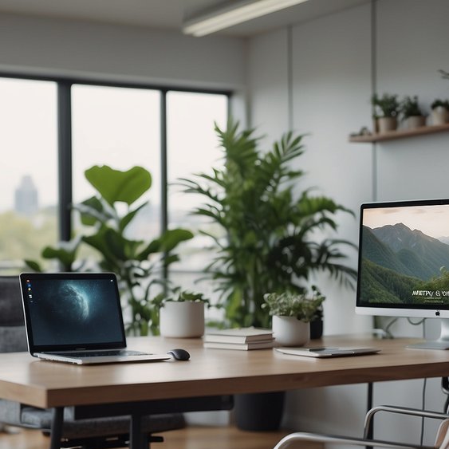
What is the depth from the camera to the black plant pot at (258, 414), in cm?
638.7
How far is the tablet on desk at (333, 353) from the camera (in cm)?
322.9
